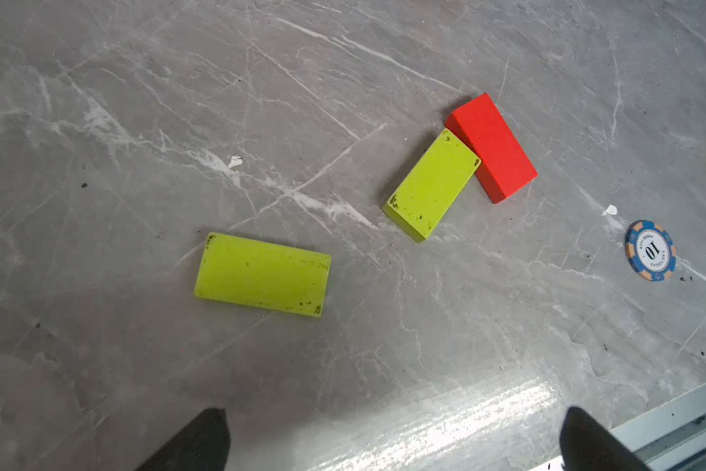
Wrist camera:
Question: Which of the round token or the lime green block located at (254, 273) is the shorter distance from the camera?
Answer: the lime green block

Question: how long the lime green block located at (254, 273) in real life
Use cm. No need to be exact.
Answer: 6 centimetres

